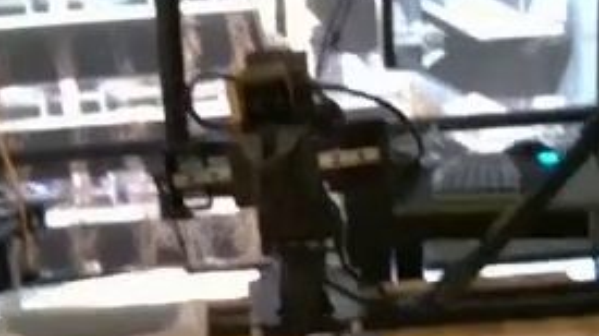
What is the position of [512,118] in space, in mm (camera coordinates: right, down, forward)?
(981, -219, 3331)

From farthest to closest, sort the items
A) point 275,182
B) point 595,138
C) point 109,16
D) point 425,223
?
point 109,16, point 425,223, point 595,138, point 275,182

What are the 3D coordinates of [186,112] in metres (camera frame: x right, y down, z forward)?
(-0.201, -0.096, 1.258)

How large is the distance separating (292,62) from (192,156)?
0.121 metres

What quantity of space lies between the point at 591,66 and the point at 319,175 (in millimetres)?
3094

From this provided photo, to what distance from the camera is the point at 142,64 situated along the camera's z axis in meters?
3.228

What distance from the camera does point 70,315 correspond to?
0.661 m

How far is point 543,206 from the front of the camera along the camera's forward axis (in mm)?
743

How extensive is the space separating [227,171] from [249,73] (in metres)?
0.088

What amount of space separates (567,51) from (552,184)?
111.16 inches

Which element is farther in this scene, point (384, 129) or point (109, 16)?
point (109, 16)

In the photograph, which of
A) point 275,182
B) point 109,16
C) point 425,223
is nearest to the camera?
point 275,182

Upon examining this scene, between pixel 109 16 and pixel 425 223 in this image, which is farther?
pixel 109 16

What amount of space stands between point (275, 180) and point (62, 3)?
2.902 meters

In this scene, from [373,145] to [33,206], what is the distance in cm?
189.5

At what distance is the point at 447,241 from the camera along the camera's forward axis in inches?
43.70

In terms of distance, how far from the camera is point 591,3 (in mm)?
3322

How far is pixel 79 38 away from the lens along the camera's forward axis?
3.196 metres

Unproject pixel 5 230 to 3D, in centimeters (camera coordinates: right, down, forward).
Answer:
(-88.0, 18.6, 207.0)

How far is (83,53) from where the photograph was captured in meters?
3.204

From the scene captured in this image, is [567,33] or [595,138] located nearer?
[595,138]

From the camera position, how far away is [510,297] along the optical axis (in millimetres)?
779

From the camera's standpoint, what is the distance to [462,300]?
2.545 feet
